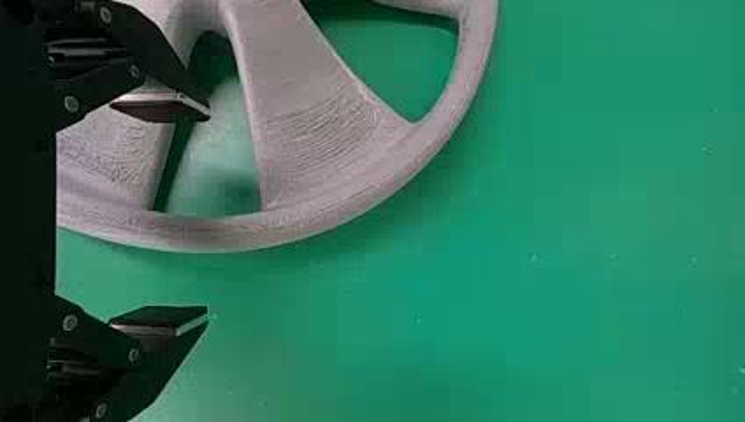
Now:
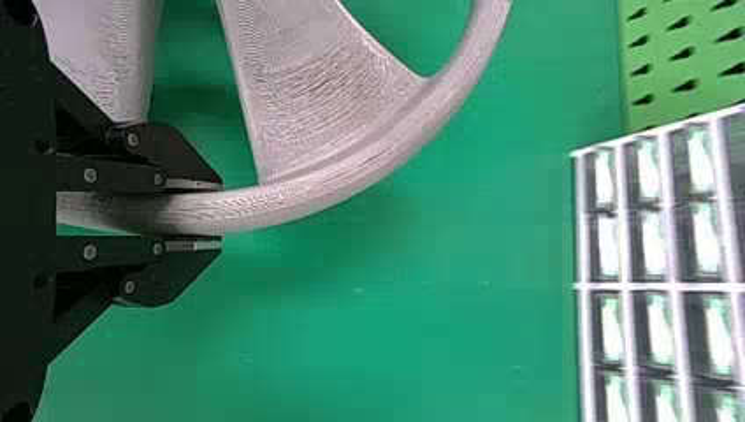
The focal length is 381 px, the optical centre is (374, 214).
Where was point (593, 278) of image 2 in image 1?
out of view
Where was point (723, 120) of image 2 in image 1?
out of view
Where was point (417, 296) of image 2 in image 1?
[603, 269]
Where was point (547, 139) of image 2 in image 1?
out of view
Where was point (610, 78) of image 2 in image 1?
out of view
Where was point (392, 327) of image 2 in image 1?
[572, 302]
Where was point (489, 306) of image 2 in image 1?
[700, 289]
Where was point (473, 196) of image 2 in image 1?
[679, 151]
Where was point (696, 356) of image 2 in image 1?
out of view
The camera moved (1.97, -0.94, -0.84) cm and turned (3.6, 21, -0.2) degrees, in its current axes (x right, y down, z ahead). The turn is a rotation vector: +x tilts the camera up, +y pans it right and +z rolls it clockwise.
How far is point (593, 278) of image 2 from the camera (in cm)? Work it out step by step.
In image 1: out of view, so can't triangulate
Estimated depth ≈ 40.9 cm
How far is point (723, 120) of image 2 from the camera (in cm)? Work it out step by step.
In image 1: out of view, so can't triangulate
Estimated depth ≈ 34.2 cm
